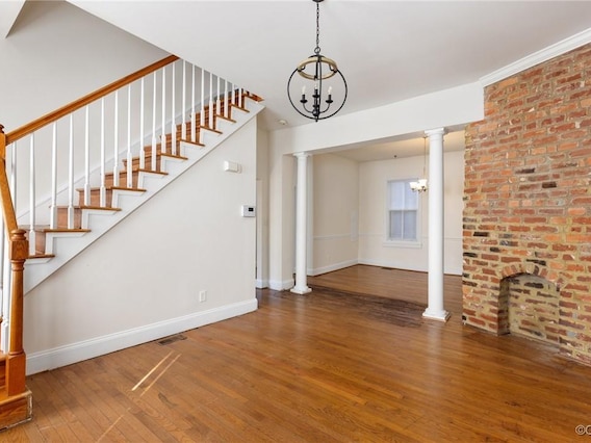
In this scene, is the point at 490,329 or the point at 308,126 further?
the point at 308,126

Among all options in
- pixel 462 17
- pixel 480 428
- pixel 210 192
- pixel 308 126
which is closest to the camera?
pixel 480 428

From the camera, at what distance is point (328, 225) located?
749 centimetres

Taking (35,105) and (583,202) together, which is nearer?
(583,202)

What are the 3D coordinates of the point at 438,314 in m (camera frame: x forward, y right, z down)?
(3.93, 1.86, 1.21)

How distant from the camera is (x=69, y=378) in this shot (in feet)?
8.53

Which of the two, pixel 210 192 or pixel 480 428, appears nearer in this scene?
pixel 480 428

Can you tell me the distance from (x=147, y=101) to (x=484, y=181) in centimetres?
459

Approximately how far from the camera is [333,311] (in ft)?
14.3

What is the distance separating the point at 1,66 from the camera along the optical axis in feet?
10.9

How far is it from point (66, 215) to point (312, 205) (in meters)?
4.67

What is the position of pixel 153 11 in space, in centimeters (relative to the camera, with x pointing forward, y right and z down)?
(261, -117, -173)

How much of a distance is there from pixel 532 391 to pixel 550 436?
21.4 inches

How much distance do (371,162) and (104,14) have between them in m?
6.79

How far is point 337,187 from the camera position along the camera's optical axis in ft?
25.5

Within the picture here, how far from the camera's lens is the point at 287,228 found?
5.66 metres

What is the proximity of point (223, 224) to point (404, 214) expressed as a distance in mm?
5366

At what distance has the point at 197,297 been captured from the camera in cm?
379

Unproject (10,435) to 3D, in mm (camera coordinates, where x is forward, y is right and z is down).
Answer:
(1944, -1719, 1295)

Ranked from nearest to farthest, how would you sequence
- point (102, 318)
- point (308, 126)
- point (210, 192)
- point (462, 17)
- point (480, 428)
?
1. point (480, 428)
2. point (462, 17)
3. point (102, 318)
4. point (210, 192)
5. point (308, 126)

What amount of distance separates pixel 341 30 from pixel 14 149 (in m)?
2.82

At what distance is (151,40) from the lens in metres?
3.04

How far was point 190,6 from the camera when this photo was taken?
253cm
